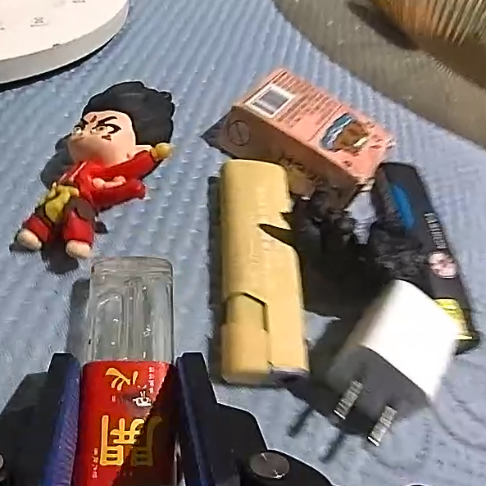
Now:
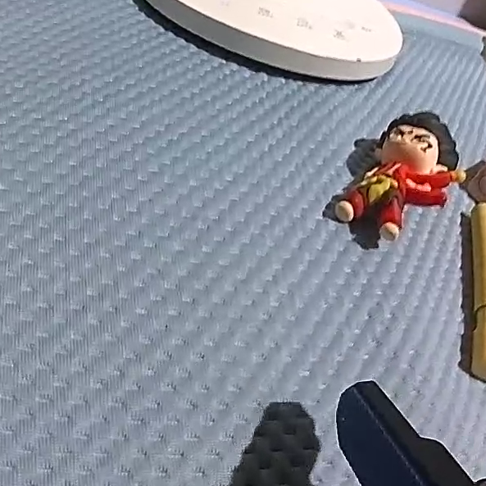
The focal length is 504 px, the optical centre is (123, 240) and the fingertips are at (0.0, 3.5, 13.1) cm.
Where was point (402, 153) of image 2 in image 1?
[85, 149]
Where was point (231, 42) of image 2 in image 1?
out of view
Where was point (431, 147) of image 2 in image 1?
[119, 130]
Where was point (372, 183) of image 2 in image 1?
[50, 200]
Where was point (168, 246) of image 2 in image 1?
out of view
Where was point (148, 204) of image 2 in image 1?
out of view
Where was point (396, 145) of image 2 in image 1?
[76, 142]
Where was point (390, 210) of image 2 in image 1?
[70, 226]
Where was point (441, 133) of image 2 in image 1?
[139, 105]
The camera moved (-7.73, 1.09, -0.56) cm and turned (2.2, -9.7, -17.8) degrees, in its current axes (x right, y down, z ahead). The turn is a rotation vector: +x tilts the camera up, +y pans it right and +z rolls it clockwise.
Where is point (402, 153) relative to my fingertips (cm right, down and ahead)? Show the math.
Same point in image 1: (85, 149)
Lens distortion: too large to triangulate
Estimated depth ~ 15.8 cm
Right of the camera ~ 9.9 cm
Down from the camera ~ -3.1 cm
Offset = (right, down, depth) - fingertips = (9.9, -3.1, 15.8) - (0.0, 3.5, 13.1) = (9.9, -6.6, 2.7) cm
Between the fingers? no
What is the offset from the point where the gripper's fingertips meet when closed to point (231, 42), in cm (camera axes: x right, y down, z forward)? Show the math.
Same point in image 1: out of view, so can't triangulate
Estimated depth ~ 20.5 cm
Right of the camera ~ 4.7 cm
Down from the camera ~ -8.7 cm
Offset = (right, down, depth) - fingertips = (4.7, -8.7, 20.5) - (0.0, 3.5, 13.1) = (4.7, -12.2, 7.4) cm
Between the fingers? no
